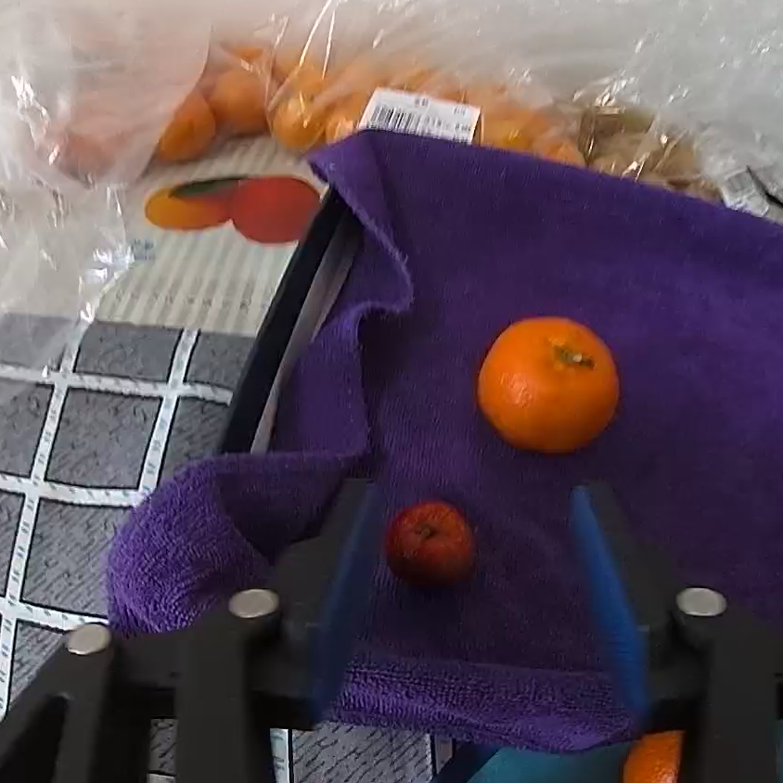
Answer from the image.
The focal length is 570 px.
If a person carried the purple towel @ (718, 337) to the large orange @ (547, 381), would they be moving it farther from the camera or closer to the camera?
Closer

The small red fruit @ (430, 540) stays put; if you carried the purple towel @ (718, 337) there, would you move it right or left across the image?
Left

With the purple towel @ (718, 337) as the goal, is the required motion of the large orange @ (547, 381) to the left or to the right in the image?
Right

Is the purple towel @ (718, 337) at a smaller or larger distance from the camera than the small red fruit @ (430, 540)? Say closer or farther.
Farther

